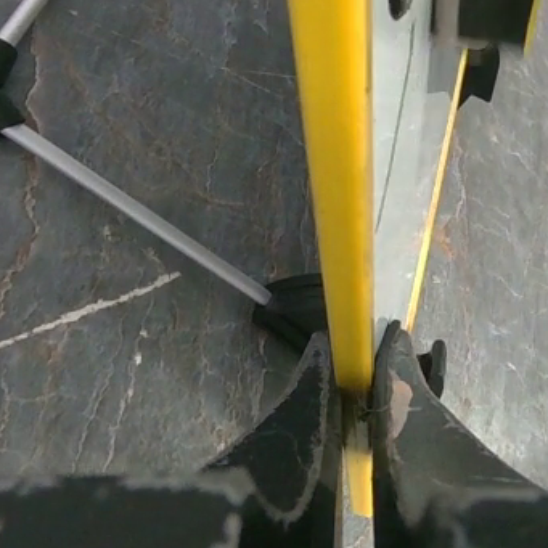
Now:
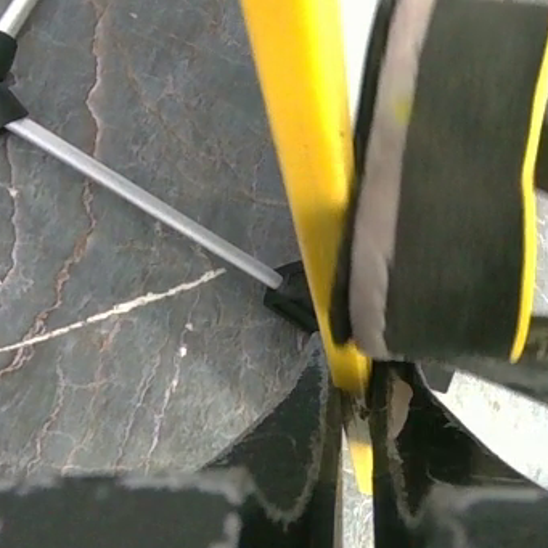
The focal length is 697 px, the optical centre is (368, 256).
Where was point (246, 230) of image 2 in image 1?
[202, 232]
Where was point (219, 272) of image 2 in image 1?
[173, 276]
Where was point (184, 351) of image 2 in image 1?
[138, 359]
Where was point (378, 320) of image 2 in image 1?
moved
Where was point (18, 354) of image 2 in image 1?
out of view
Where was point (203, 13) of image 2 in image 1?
[148, 10]
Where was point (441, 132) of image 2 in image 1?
moved
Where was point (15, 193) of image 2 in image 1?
out of view
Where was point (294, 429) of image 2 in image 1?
on the gripper
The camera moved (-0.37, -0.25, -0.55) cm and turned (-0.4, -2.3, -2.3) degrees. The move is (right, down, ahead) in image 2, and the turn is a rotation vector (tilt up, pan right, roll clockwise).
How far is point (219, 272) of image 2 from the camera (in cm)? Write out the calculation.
In image 1: (173, 276)
Lens distortion: small
With the camera's turn undone = (173, 276) rotated by (0.4, 2.3, 2.3) degrees = (202, 264)
Parallax in x = 202 - 219 = -17 px
Pixels from centre = 202 - 368 = -166 px
Depth = (focal length * move right - pixels from centre * move ahead) / parallax = (697 * (-0.37) - (-166) * (-0.55)) / (-17) = (-257.89 - 91.3) / (-17) = -349.19 / (-17) = 20.5 cm
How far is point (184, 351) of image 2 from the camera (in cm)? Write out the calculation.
In image 1: (138, 359)
Lens distortion: small
With the camera's turn undone = (138, 359) rotated by (0.4, 2.3, 2.3) degrees = (165, 344)
Parallax in x = 165 - 184 = -19 px
Pixels from centre = 165 - 368 = -203 px
Depth = (focal length * move right - pixels from centre * move ahead) / parallax = (697 * (-0.37) - (-203) * (-0.55)) / (-19) = (-257.89 - 111.65) / (-19) = -369.54 / (-19) = 19.4 cm
